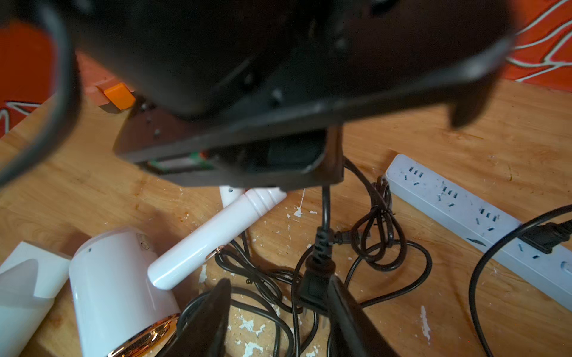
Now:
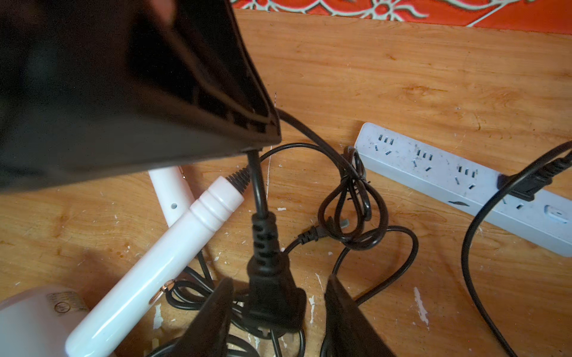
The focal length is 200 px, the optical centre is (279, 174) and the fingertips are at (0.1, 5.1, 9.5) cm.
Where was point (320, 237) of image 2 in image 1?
[343, 243]
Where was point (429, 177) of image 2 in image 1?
[451, 212]
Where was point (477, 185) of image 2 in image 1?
[496, 228]
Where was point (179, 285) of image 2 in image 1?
[223, 253]
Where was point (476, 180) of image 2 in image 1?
[496, 224]
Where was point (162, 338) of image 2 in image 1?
[204, 290]
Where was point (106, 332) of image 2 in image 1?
[174, 272]
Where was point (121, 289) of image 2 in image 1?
[185, 244]
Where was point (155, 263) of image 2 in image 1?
[211, 231]
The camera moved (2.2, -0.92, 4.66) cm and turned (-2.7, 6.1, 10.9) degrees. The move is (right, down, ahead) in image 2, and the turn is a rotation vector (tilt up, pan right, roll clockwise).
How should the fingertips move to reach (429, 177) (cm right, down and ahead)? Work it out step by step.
In image 1: (451, 212)
Lens distortion: small
With the camera's turn undone = (451, 212) rotated by (2.7, -6.1, -10.9) degrees = (419, 171)
Shift in x = 419 − 429 = -10 px
Pixels from centre = 419 − 279 = 140 px
Depth = (focal length × move right − pixels from centre × move ahead) / shift = (200 × 2.2 − 140 × 4.66) / (-10) = (440 − 652.4) / (-10) = -212.4 / (-10) = 21.2 cm
Right of the camera = (x − centre x) × depth / focal length = (429 − 279) × 21.2 / 200 = 15.9 cm
Down from the camera = (y − centre y) × depth / focal length = (177 − 174) × 21.2 / 200 = 0.3 cm
From the fingertips = (right, down, depth) − fingertips = (15.9, 0.3, 21.2) − (0.1, 5.1, 9.5) = (15.8, -4.8, 11.7) cm
If I closed now, would that point be between the fingertips? no
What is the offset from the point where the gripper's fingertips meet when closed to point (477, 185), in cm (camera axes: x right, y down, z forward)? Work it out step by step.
In image 1: (496, 228)
Lens distortion: small
With the camera's turn undone = (496, 228) rotated by (2.7, -6.1, -10.9) degrees = (458, 178)
Shift in x = 458 − 477 = -19 px
Pixels from centre = 458 − 279 = 179 px
Depth = (focal length × move right − pixels from centre × move ahead) / shift = (200 × 2.2 − 179 × 4.66) / (-19) = (440 − 834.14) / (-19) = -394.14 / (-19) = 20.7 cm
Right of the camera = (x − centre x) × depth / focal length = (477 − 279) × 20.7 / 200 = 20.5 cm
Down from the camera = (y − centre y) × depth / focal length = (185 − 174) × 20.7 / 200 = 1.1 cm
From the fingertips = (right, down, depth) − fingertips = (20.5, 1.1, 20.7) − (0.1, 5.1, 9.5) = (20.4, -4.0, 11.2) cm
If I closed now, would that point be between the fingertips? no
